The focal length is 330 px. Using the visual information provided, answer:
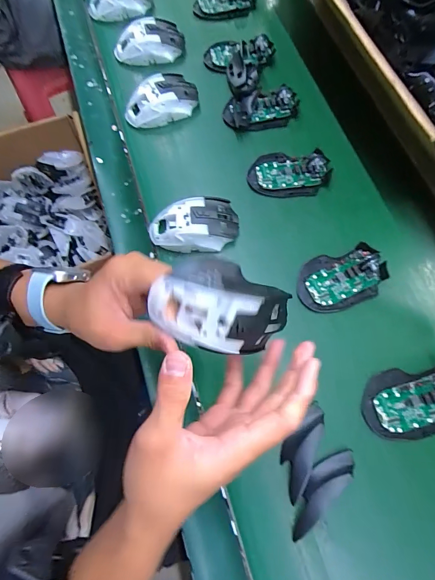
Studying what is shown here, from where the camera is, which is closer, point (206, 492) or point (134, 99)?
point (206, 492)

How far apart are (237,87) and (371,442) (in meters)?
0.52

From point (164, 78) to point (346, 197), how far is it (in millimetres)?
317

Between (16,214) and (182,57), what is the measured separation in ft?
1.60

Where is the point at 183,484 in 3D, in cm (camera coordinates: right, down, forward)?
(-2.2, 12.5, 21.4)

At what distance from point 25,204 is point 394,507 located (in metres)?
0.85

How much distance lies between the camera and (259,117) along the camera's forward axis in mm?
503

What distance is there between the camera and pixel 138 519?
0.22m

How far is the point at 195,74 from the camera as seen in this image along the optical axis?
0.54m

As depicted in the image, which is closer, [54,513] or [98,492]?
[54,513]

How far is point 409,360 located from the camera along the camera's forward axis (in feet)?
1.35

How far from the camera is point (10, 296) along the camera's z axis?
1.085ft

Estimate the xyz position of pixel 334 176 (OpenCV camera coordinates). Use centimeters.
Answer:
(16.5, -15.9, 46.8)

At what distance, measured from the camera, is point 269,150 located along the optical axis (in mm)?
489

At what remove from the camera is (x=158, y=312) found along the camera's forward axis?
0.25 m

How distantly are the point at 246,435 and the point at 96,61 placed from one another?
61.3 centimetres

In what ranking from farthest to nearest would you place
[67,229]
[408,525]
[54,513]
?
[67,229]
[408,525]
[54,513]

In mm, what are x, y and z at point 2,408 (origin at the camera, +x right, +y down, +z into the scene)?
(-202, 112, 313)

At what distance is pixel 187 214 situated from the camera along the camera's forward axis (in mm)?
417

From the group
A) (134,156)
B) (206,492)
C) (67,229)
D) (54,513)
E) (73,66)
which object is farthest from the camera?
(67,229)

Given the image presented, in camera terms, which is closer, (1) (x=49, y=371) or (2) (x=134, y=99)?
(1) (x=49, y=371)

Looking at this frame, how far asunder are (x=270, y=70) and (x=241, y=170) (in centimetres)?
19.4

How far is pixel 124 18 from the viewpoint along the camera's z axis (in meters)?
0.58
